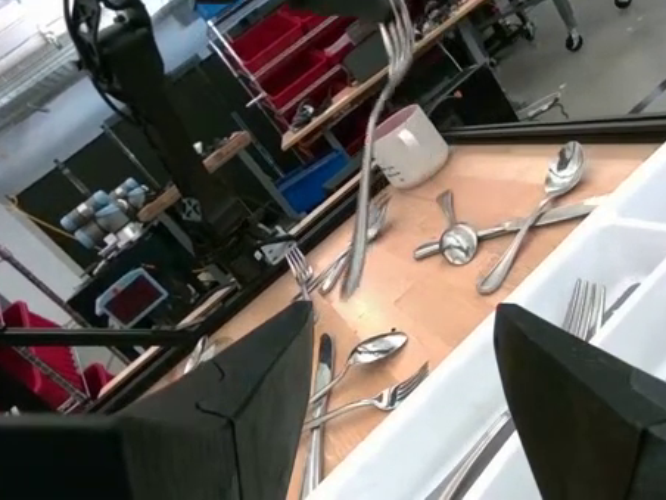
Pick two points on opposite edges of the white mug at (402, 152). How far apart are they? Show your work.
True span ≈ 9.4 cm
Endpoints: (381, 167), (435, 129)
Span in the image = √((435 − 381)² + (167 − 129)²) = 66 px
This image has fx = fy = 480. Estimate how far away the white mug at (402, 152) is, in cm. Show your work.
Distance from the camera = focal length × true span / span in the image = 480 × 9.4 / 66 = 68.4 cm
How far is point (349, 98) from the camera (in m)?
3.377
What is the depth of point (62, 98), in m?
4.345
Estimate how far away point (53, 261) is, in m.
3.759
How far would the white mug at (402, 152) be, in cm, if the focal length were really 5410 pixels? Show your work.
Distance from the camera = focal length × true span / span in the image = 5410 × 9.4 / 66 = 770.5 cm
